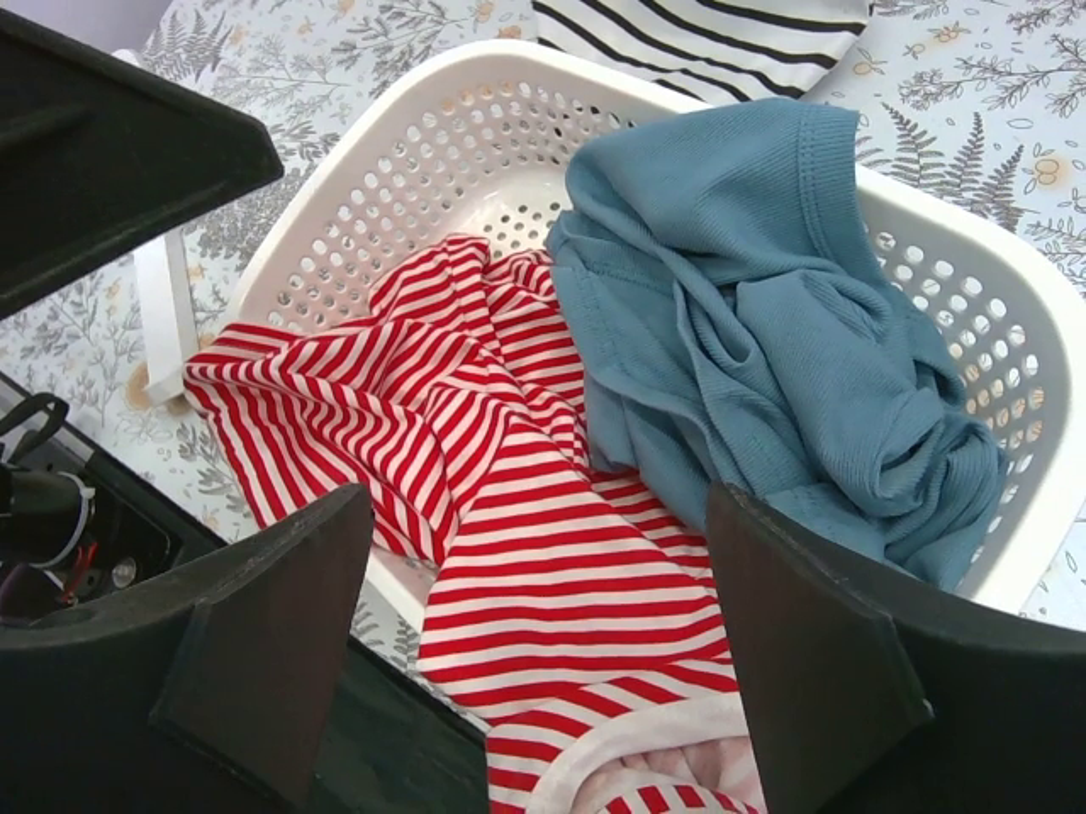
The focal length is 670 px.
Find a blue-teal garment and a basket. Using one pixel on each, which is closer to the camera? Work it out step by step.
Blue-teal garment: pixel (755, 356), depth: about 24.6 cm
Basket: pixel (465, 148), depth: about 38.5 cm
Comparison: 24.6 < 38.5
Answer: blue-teal garment
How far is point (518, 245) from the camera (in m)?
0.40
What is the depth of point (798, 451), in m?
0.25
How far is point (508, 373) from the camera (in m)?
0.33
